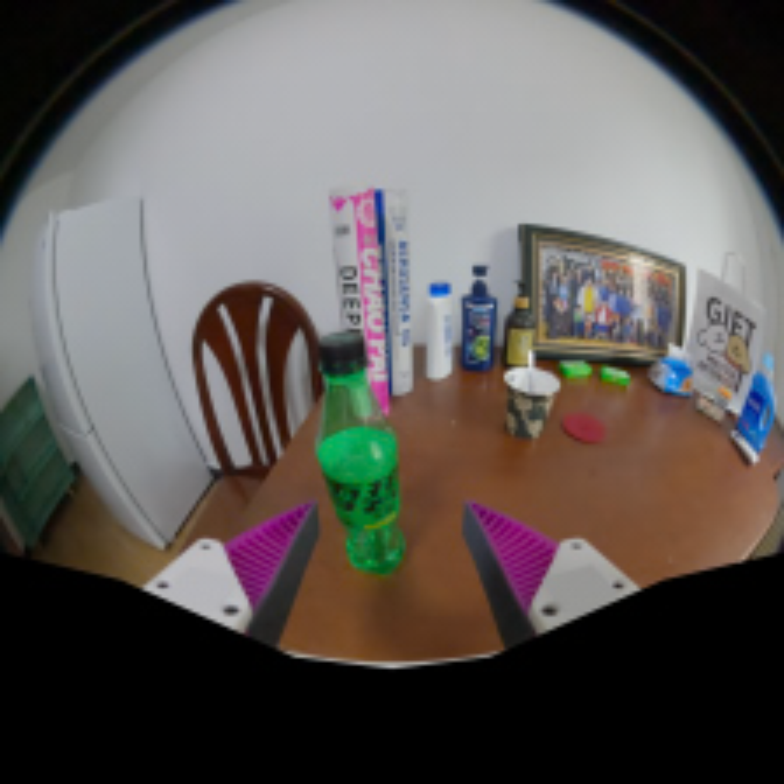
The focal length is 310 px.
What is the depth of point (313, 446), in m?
0.493
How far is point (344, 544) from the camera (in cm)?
32.4
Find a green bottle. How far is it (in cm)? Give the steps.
Location: (355, 446)
Edges: (324, 465), (394, 443)
Apparent size = sqrt((394 - 324)^2 + (465 - 443)^2) = 73 px
Physical size ≈ 5.2 cm
Depth = focal length * physical size / apparent size = 310 * 5.2 / 73 = 22.1 cm
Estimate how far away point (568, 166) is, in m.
0.549
